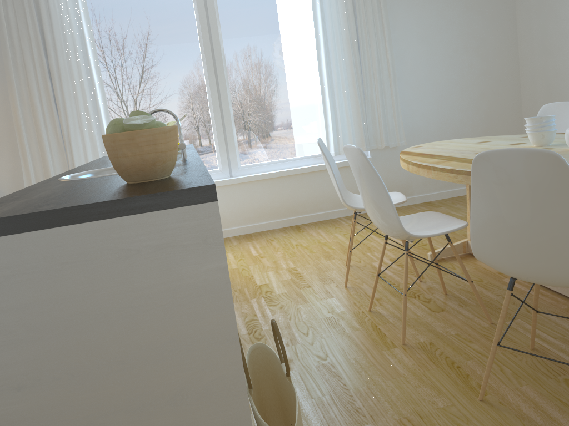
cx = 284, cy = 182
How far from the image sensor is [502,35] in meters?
4.95

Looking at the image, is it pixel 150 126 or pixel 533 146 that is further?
pixel 533 146

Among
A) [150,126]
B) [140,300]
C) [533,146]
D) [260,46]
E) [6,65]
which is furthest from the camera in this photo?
[260,46]

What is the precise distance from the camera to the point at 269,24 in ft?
15.0

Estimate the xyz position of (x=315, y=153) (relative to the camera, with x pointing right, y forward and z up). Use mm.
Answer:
(306, 4787, 274)

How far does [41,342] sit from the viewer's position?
1.07 meters

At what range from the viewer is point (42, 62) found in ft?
13.3

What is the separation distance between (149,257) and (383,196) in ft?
4.20

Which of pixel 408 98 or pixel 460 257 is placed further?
pixel 408 98

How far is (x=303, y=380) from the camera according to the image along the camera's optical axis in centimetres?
201

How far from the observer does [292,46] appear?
4.62m

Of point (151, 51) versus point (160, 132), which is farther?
point (151, 51)

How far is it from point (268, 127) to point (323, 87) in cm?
63

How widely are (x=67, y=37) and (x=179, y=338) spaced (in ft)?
12.0

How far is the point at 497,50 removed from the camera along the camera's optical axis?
495 centimetres

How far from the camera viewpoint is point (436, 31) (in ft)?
15.7

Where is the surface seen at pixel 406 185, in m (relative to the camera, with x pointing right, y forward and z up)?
(1.22, 4.92, -0.04)

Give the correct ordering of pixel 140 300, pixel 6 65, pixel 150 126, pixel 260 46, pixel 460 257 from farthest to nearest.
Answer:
pixel 260 46 > pixel 6 65 > pixel 460 257 > pixel 150 126 > pixel 140 300

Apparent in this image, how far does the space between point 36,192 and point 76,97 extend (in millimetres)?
2945

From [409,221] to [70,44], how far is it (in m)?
3.18

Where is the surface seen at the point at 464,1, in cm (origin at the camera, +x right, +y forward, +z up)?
(177, 482, 177)

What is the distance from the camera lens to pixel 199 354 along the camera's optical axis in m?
1.14

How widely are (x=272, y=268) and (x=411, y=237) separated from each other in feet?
5.07
